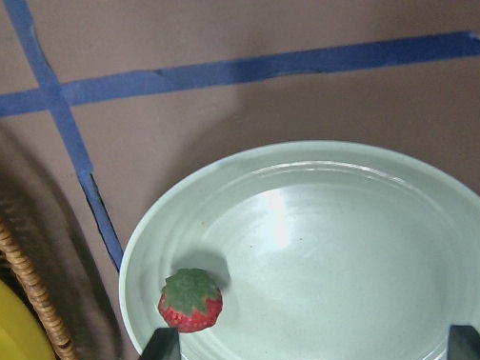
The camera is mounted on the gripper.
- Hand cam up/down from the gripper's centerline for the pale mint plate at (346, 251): up
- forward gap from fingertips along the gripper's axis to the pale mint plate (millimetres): 61
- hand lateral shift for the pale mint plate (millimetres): 19 to the right
